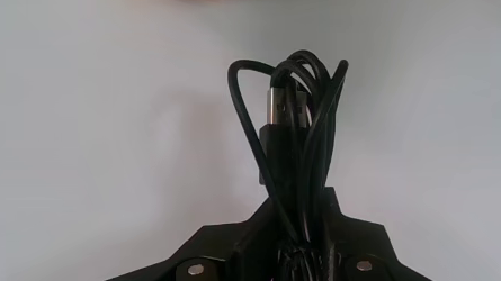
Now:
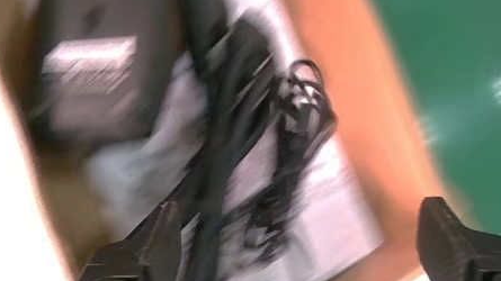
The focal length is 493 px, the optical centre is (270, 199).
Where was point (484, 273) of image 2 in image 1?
on the gripper
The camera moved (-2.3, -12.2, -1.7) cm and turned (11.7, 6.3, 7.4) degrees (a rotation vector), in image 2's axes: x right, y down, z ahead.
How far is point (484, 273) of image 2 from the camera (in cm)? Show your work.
In image 1: it moves with the camera, so can't triangulate
Depth ≈ 11.5 cm
